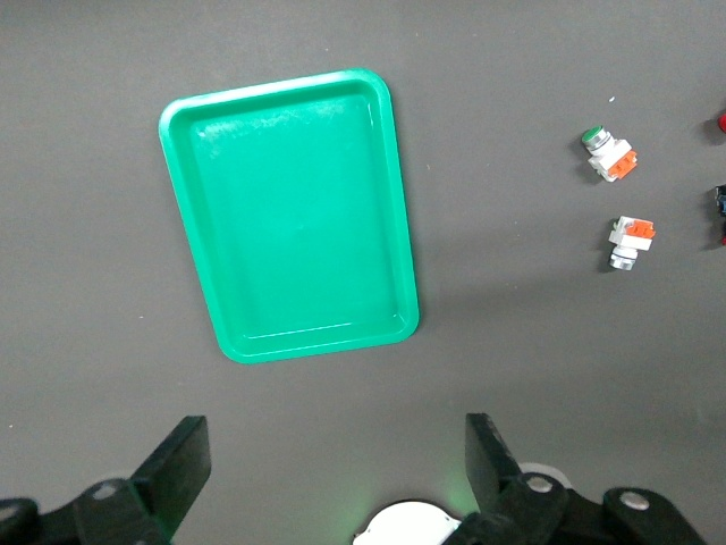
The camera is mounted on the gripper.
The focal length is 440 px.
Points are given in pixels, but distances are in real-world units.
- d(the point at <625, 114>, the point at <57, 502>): 976 mm
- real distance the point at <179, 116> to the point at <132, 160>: 90 mm
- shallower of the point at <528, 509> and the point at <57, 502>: the point at <528, 509>
